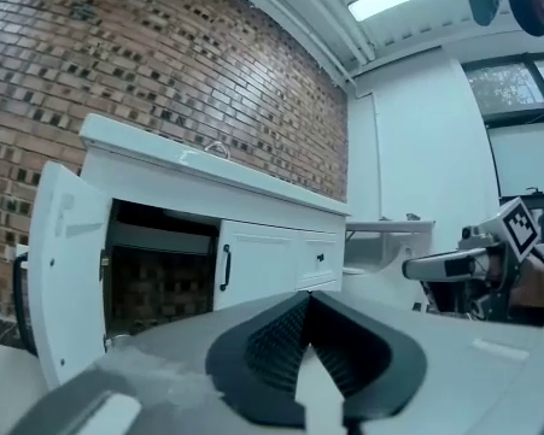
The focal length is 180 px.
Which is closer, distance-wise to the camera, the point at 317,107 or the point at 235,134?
the point at 235,134

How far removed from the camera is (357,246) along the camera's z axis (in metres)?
1.669

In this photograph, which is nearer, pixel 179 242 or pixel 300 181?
pixel 179 242

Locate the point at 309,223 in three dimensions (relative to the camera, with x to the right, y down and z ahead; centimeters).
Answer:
(15.0, 2.6, 72.6)

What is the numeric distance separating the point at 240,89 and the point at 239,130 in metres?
0.302

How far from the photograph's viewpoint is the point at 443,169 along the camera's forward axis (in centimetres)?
118.0

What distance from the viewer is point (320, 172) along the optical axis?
159.2 cm

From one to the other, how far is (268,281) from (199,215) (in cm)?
30.9

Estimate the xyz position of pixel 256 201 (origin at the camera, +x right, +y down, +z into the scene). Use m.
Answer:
(-0.049, -0.048, 0.562)

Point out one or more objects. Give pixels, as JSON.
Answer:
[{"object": "open door", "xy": [66, 272]}]

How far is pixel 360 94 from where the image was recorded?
6.451 ft

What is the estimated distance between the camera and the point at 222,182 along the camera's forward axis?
49.1 cm

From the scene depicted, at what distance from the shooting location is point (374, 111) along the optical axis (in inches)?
69.94

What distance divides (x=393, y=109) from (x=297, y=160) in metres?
1.465

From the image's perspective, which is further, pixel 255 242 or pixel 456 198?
pixel 456 198

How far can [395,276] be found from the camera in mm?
976

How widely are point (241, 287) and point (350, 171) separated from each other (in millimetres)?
1867

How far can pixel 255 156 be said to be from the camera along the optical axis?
3.659ft
